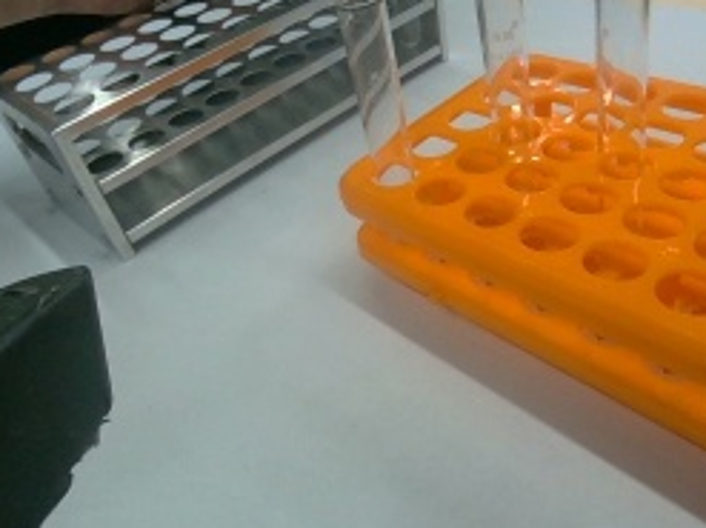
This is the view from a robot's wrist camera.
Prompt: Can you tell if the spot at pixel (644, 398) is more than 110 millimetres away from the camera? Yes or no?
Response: yes

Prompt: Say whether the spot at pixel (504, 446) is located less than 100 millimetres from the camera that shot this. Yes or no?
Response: no

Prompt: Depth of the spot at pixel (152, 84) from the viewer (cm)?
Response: About 28.5 centimetres.

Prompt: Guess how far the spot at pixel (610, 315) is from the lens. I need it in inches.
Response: I'd say 6.6 inches.

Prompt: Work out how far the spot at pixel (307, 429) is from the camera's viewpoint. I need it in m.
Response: 0.214 metres.

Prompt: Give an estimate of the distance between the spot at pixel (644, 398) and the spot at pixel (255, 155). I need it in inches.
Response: About 9.2 inches, straight-line.

